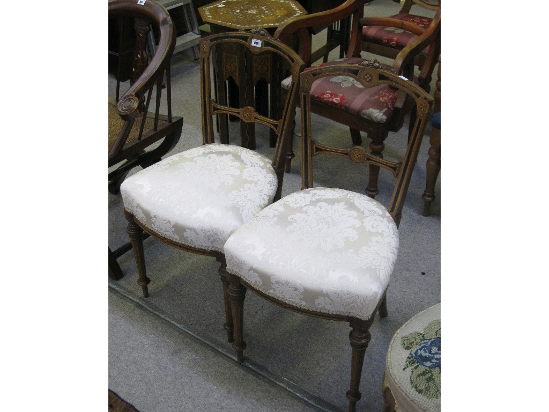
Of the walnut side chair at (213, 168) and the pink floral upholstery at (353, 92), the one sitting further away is the pink floral upholstery.
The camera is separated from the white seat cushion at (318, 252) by 2.1 meters.
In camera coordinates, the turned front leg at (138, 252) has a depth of 2.5 meters.
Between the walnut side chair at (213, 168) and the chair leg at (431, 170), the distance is 0.9 meters.
